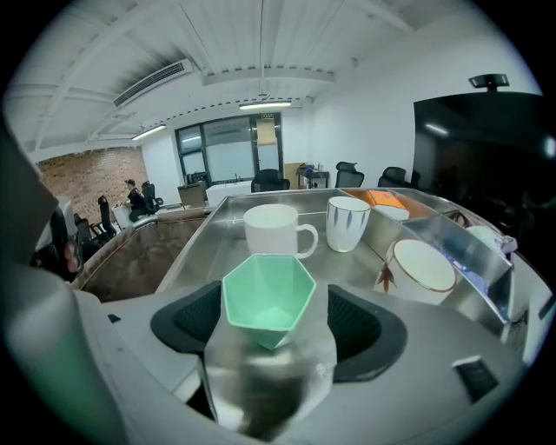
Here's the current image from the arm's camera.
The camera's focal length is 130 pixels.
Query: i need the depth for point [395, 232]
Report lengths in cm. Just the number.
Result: 17.7
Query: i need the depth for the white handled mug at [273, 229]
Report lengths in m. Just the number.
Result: 0.164
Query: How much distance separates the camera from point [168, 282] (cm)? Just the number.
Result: 11.1
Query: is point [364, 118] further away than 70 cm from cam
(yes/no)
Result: Yes.
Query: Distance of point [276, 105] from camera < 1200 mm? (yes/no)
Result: No.
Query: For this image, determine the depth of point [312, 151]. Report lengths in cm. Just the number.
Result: 341.8
